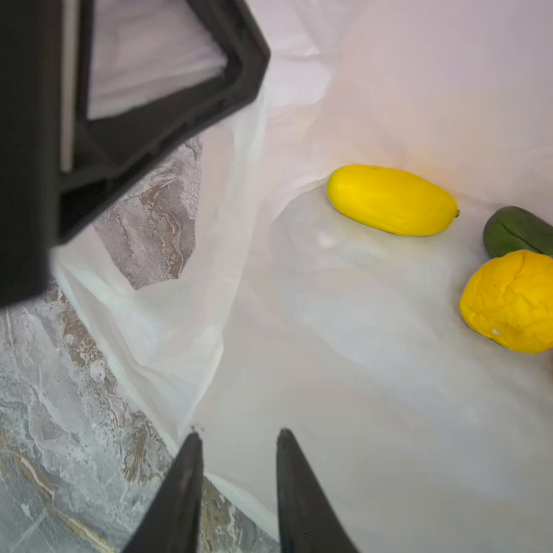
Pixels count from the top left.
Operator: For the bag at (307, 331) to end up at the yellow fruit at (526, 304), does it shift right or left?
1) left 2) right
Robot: 2
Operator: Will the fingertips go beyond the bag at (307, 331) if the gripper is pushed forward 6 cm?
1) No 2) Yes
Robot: 1
